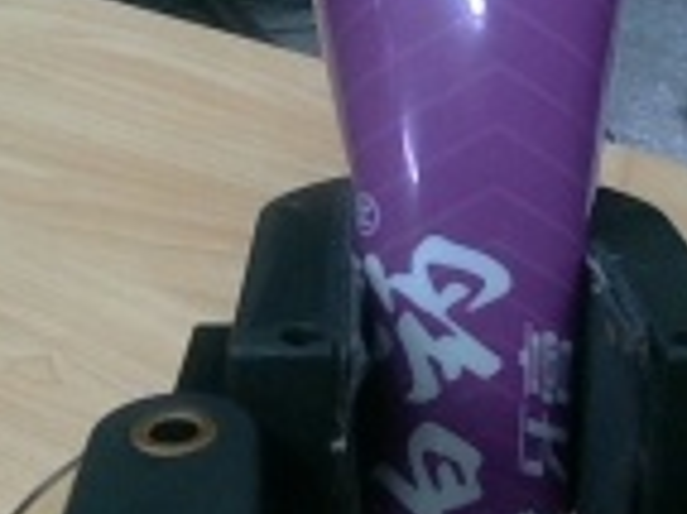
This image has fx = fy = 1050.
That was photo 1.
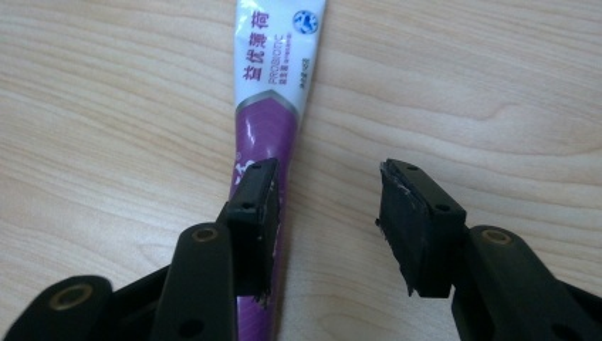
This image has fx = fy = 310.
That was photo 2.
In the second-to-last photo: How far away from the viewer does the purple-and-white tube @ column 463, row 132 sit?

8.3 cm.

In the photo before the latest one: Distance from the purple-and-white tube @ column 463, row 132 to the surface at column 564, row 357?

2.1 cm.

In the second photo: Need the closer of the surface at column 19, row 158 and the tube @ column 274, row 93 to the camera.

The tube @ column 274, row 93.

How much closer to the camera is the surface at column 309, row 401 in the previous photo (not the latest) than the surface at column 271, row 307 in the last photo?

5.6 cm.

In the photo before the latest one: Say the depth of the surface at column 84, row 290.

37.0 cm.

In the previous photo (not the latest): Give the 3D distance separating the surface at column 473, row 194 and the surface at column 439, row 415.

1.9 cm.

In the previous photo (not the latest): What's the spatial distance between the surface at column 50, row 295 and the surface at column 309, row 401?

31.2 cm.

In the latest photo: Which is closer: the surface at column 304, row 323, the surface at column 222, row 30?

The surface at column 304, row 323.

